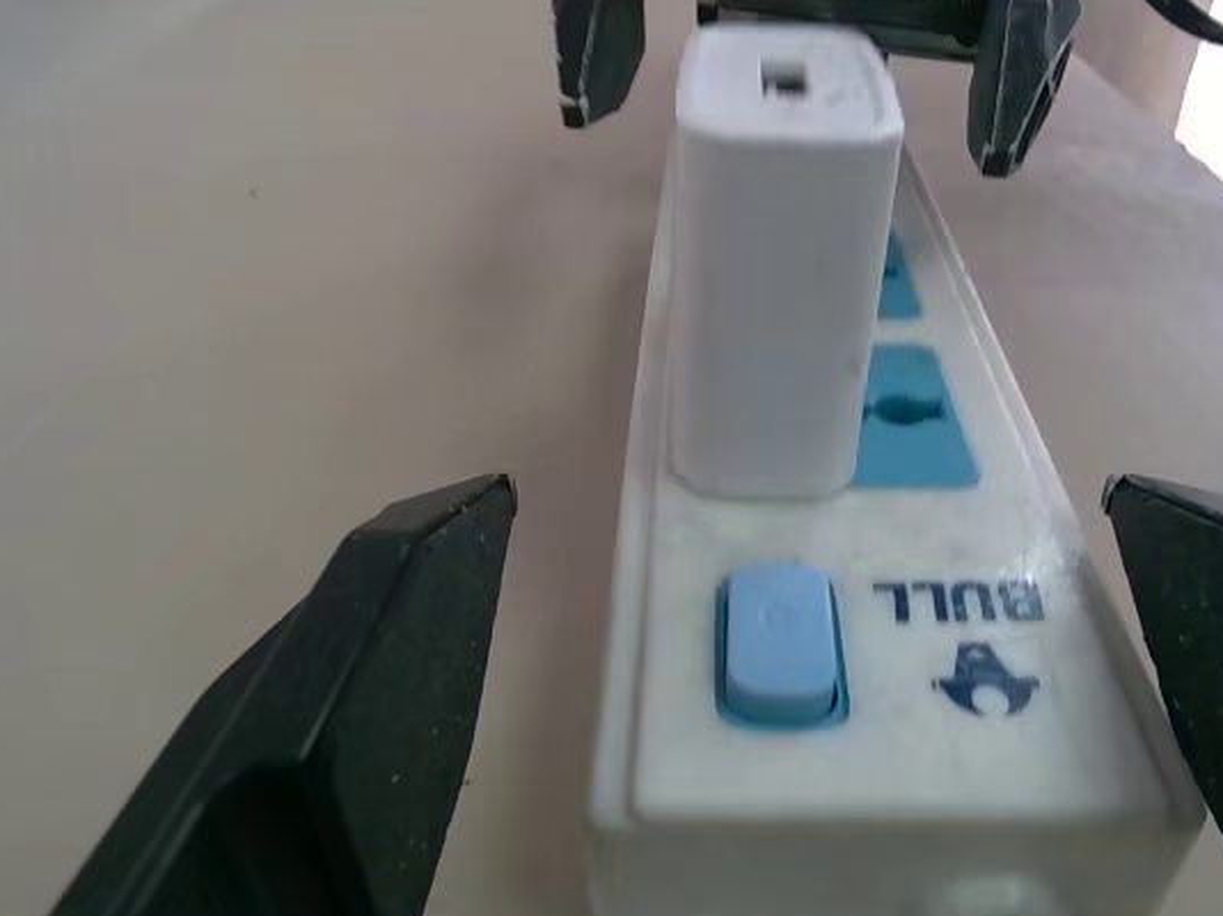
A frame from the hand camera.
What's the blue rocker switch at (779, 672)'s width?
It's about 1.3 centimetres across.
